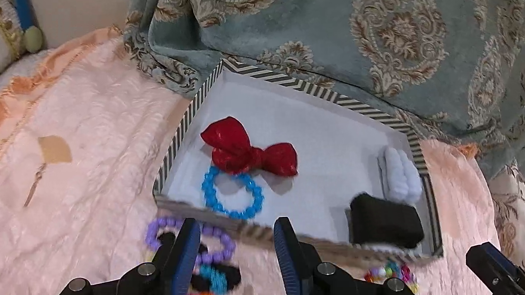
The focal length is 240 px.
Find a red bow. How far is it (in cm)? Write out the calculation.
Pixel: (234, 155)
Opposite edges: (202, 132), (295, 175)
Apparent size = √((295 - 202)² + (175 - 132)²) = 102 px
Actual size ≈ 10.9 cm
Distance = focal length · actual size / apparent size = 240 · 10.9 / 102 = 25.6 cm
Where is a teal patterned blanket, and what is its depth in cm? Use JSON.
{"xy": [414, 10], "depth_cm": 26.4}
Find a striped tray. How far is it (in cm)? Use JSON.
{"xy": [182, 204], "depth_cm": 18.7}
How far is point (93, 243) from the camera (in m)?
0.17
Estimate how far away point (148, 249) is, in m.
0.18
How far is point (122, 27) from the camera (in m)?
0.41
